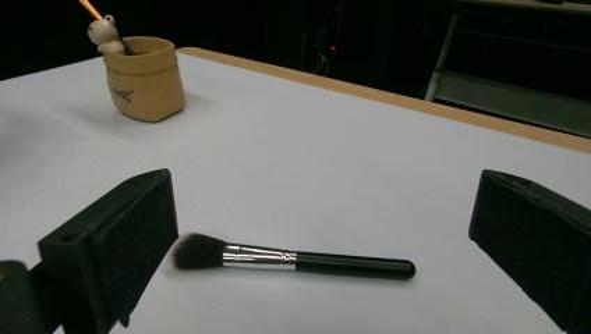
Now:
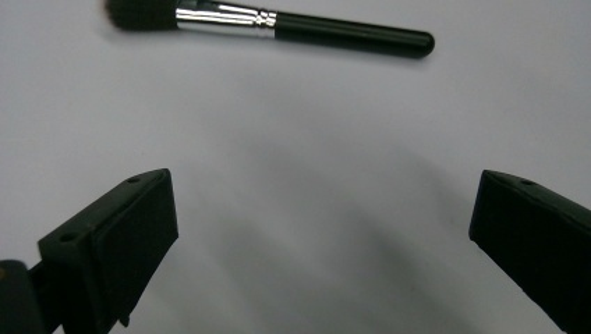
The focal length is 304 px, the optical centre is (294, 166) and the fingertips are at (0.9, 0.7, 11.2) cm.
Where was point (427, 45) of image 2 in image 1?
[410, 269]
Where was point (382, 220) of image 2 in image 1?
out of view
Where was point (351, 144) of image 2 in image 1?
out of view
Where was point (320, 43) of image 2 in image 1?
[330, 273]
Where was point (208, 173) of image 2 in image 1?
out of view
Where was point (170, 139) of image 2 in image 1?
out of view
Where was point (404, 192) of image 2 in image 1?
out of view
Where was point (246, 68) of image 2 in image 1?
[273, 296]
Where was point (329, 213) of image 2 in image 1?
out of view
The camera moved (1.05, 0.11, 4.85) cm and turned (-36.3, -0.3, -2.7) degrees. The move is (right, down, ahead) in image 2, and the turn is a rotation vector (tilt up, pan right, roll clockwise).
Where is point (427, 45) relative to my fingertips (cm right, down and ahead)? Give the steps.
Match in image 1: (410, 269)
Lens distortion: small, but the point shifts too little to triangulate reliably
Depth by eye ≈ 13.7 cm
Right of the camera = (x - centre x) * depth / focal length = (427 - 294) * 13.7 / 304 = 6.0 cm
Down from the camera = (y - centre y) * depth / focal length = (45 - 166) * 13.7 / 304 = -5.5 cm
Offset = (right, down, depth) - fingertips = (6.0, -5.5, 13.7) - (0.9, 0.7, 11.2) = (5.1, -6.2, 2.5) cm
If I closed now, would that point be between the fingertips? no
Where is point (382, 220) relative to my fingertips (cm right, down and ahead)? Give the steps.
Match in image 1: out of view, so can't triangulate
Depth by eye ≈ 12.2 cm
Right of the camera = (x - centre x) * depth / focal length = (382 - 294) * 12.2 / 304 = 3.5 cm
Down from the camera = (y - centre y) * depth / focal length = (220 - 166) * 12.2 / 304 = 2.2 cm
Offset = (right, down, depth) - fingertips = (3.5, 2.2, 12.2) - (0.9, 0.7, 11.2) = (2.6, 1.5, 1.0) cm
If I closed now, would that point be between the fingertips? maybe
